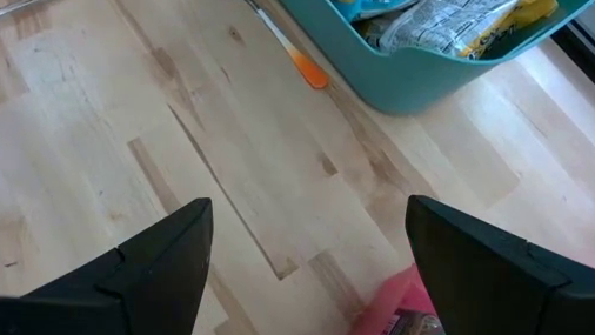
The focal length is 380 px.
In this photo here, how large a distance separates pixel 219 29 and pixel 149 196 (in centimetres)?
16.0

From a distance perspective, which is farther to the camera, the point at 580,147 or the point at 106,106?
the point at 580,147

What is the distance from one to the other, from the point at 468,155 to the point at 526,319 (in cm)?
29.0

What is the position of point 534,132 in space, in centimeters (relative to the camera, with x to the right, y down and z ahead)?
(21.6, -3.3, 35.4)

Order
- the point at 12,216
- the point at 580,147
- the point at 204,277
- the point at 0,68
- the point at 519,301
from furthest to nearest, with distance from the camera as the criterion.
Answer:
the point at 580,147, the point at 0,68, the point at 12,216, the point at 204,277, the point at 519,301

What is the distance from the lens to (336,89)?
33.7 cm

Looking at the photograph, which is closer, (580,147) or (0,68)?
(0,68)

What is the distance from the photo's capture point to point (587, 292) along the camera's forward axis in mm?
62

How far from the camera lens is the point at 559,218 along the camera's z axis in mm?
332

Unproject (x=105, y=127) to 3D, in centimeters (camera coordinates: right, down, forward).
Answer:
(-15.3, -3.2, 29.7)

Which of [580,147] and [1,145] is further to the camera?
[580,147]

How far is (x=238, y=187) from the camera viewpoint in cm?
29.9

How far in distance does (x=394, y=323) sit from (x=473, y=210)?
0.142m

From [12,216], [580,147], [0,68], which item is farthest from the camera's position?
[580,147]

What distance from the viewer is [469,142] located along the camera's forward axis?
1.120 feet

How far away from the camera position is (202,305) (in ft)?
0.891

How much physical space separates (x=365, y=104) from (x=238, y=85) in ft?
0.367

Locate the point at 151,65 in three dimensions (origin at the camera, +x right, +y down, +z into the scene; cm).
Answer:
(-12.5, -8.7, 31.8)

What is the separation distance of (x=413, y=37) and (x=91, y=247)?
0.281 metres

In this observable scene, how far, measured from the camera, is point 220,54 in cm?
33.1

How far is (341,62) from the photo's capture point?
1.043 ft

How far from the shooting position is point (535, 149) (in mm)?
349

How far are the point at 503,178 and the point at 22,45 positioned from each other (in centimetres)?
42.5
